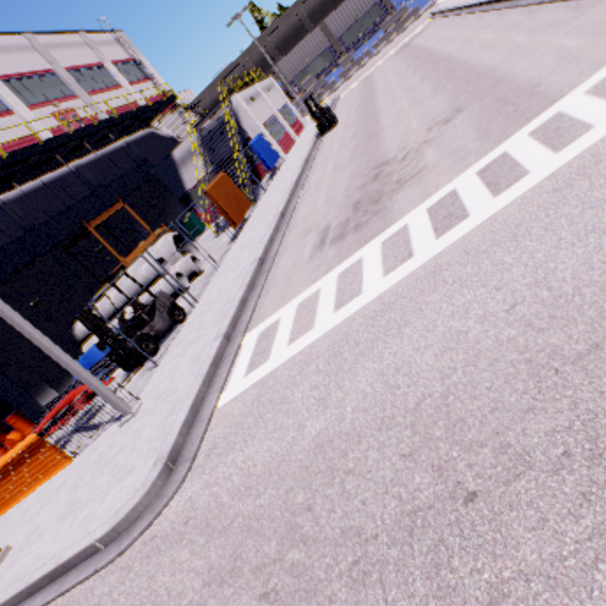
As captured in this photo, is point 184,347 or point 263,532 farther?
point 184,347

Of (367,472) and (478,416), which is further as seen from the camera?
(367,472)

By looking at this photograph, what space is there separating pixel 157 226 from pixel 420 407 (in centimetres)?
3617

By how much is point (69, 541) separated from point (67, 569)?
1.84 ft

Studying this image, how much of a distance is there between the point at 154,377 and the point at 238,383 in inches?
191

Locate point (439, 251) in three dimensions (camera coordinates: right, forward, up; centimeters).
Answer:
(209, 856, 75)

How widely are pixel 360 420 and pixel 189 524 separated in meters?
2.79

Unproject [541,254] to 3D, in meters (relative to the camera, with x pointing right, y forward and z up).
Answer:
(2.71, 6.26, 0.54)

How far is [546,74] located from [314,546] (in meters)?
11.2

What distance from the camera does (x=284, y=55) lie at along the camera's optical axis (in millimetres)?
88911

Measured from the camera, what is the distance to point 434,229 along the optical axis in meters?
9.48

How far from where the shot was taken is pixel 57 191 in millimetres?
33326

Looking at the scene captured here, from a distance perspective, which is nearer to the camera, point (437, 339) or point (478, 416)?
point (478, 416)

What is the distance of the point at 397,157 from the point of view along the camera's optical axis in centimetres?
1636

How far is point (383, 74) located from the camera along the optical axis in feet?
141

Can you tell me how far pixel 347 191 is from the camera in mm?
17595

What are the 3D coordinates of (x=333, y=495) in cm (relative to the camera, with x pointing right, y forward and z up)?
(30, 534, -191)

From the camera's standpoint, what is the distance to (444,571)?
3603 millimetres

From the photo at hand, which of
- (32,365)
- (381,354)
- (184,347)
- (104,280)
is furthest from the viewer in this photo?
(104,280)

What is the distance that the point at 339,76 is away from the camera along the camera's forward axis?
78949 mm

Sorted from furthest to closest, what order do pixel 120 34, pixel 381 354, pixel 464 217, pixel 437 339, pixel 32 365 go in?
1. pixel 120 34
2. pixel 32 365
3. pixel 464 217
4. pixel 381 354
5. pixel 437 339

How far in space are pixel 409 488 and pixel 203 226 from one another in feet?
127

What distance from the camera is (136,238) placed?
36634 mm
